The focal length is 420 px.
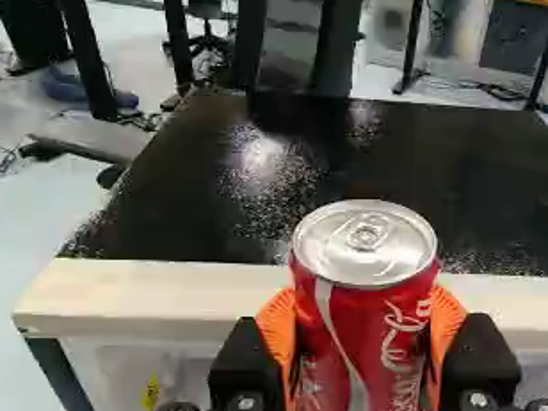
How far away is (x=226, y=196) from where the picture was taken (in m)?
0.37

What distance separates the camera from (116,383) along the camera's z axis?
1.074 feet

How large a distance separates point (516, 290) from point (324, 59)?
23.05 inches

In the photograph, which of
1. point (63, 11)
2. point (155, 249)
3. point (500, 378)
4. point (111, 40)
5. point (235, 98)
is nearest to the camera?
point (500, 378)

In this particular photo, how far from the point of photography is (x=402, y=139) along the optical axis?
0.46 meters

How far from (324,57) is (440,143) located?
363 mm

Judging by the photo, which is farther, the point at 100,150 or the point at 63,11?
the point at 63,11

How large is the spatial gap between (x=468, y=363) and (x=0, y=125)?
272.9 centimetres

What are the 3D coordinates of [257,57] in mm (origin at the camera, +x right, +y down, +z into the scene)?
(-21, -230, 699)

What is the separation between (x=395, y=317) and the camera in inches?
5.62

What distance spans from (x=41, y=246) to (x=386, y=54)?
2.67 metres

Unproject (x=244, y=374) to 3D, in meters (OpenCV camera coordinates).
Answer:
(-0.008, 0.052, 0.131)

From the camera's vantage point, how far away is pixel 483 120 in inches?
20.04

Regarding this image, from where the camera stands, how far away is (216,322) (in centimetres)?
26.4

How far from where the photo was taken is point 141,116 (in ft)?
8.03

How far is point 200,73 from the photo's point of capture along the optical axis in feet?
8.70

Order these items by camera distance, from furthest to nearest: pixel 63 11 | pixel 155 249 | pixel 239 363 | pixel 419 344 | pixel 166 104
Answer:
pixel 166 104
pixel 63 11
pixel 155 249
pixel 419 344
pixel 239 363

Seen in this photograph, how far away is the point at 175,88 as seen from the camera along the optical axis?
2.85m

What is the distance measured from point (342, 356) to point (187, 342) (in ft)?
0.47

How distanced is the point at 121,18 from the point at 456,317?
183.70 inches

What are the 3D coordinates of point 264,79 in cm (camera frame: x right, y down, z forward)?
(-1.1, -20.5, 72.4)

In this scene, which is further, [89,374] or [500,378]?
[89,374]
